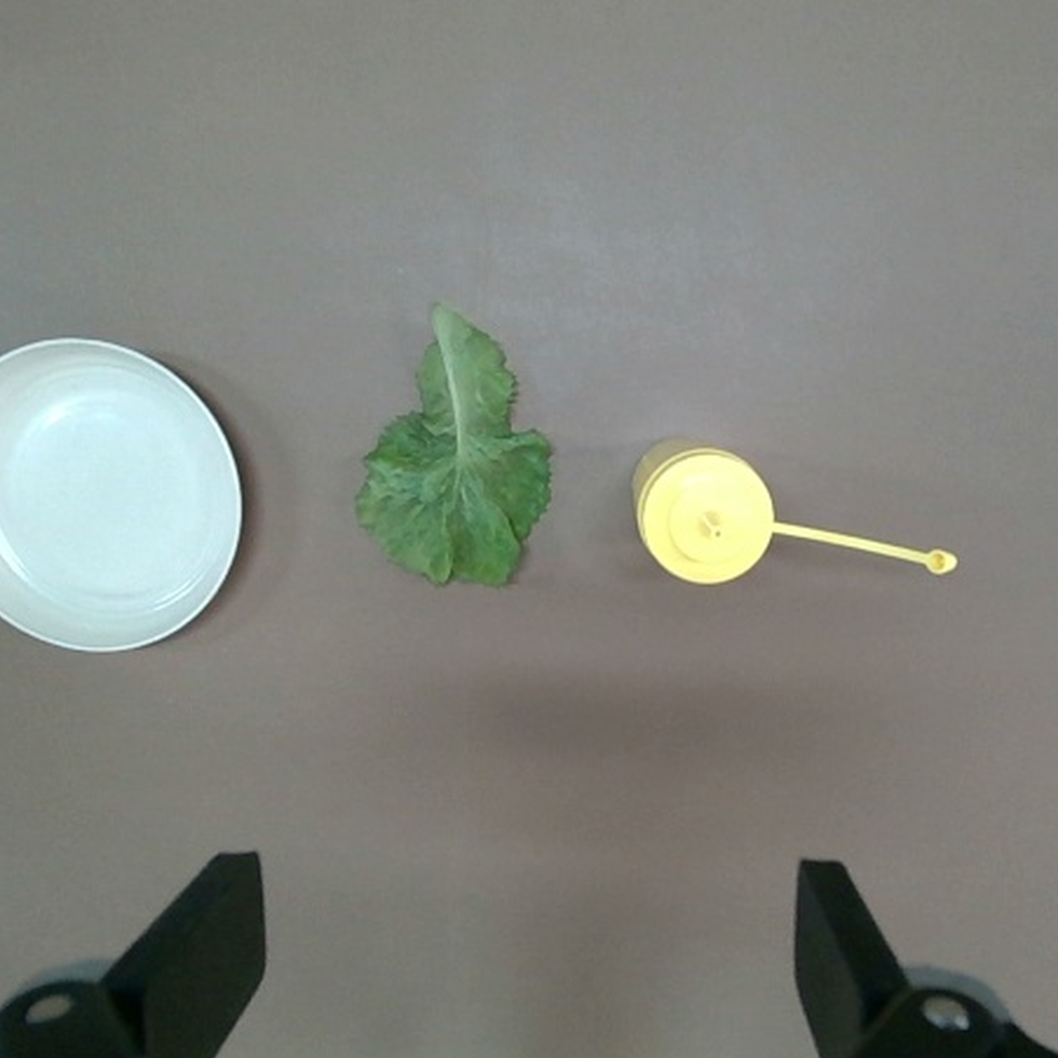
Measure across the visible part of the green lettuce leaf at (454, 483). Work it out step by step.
Real size ≈ 14.2 cm
Opposite edges: (414, 571), (507, 368)
Size in pixels = √((507 − 414)² + (571 − 368)²) = 223 px
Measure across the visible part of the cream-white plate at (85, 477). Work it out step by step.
Real size ≈ 19.8 cm
Opposite edges: (86, 341), (86, 650)
Size in pixels = 650 − 341 = 309 px
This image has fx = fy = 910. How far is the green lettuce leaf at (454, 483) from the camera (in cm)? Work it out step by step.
Distance from the camera = focal length × real size / size in pixels = 910 × 14.2 / 223 = 57.9 cm
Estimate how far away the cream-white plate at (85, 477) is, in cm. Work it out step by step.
Distance from the camera = focal length × real size / size in pixels = 910 × 19.8 / 309 = 58.3 cm
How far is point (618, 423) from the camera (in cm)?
58.1
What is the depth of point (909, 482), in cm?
58.2
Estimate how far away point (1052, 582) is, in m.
0.59
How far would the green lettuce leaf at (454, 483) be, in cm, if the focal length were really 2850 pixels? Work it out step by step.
Distance from the camera = focal length × real size / size in pixels = 2850 × 14.2 / 223 = 181.5 cm
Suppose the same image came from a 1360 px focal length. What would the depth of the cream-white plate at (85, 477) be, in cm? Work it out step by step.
Distance from the camera = focal length × real size / size in pixels = 1360 × 19.8 / 309 = 87.1 cm
